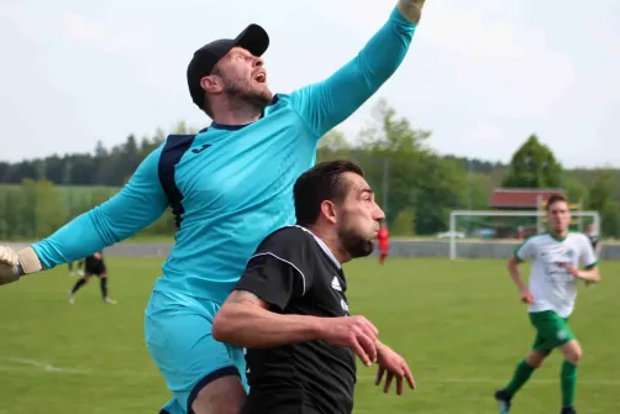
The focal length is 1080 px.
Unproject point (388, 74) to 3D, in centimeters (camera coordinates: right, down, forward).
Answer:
(35, -59, 484)

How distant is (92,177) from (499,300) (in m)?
57.8

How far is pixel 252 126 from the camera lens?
16.5 feet

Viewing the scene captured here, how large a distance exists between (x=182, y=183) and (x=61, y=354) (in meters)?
11.2

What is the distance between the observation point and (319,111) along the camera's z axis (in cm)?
501

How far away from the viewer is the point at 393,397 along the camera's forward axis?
1182cm

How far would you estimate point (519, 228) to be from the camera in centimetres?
5928

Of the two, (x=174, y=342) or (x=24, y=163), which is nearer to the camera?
(x=174, y=342)

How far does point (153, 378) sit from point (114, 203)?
8188 millimetres

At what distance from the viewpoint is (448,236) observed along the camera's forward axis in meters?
59.0

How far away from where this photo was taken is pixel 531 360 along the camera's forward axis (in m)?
10.5

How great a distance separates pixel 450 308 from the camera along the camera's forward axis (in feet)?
77.7

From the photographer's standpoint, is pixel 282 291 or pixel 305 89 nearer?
pixel 282 291

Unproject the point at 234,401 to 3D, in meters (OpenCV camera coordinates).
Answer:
(-0.32, 0.81, 4.53)

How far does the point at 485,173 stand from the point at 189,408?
58889mm

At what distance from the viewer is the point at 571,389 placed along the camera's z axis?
10142 mm

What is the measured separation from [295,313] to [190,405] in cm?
91

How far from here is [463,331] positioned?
61.2ft

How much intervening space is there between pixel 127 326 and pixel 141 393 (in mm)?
7612

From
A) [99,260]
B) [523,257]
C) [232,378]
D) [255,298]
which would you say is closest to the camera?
[255,298]

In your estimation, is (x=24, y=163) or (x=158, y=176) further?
(x=24, y=163)

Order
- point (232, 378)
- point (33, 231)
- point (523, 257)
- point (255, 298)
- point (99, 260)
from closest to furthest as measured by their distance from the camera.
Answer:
point (255, 298) → point (232, 378) → point (523, 257) → point (99, 260) → point (33, 231)

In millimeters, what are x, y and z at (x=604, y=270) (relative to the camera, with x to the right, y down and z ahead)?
(11575, 2475, 42297)
